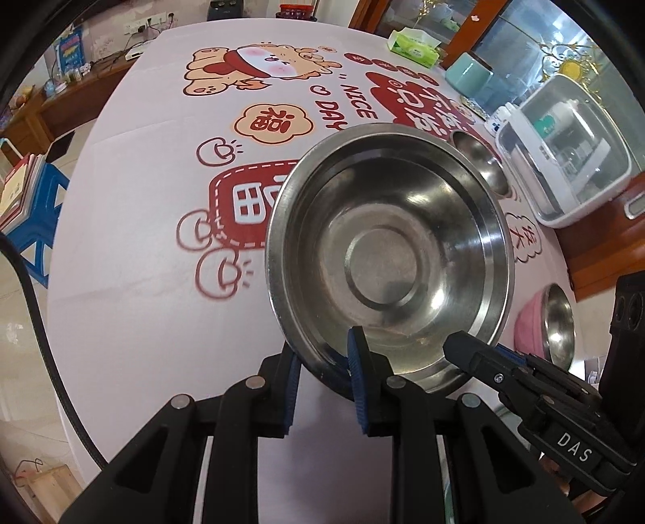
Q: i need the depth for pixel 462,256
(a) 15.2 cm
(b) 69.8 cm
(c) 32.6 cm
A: a
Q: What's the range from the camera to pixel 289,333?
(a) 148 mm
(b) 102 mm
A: b
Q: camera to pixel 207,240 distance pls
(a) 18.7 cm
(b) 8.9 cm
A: a
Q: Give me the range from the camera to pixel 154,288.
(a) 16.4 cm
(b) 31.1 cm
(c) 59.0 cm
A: a
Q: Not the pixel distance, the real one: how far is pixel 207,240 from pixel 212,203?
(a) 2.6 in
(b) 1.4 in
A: b
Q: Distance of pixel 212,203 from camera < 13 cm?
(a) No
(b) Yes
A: a
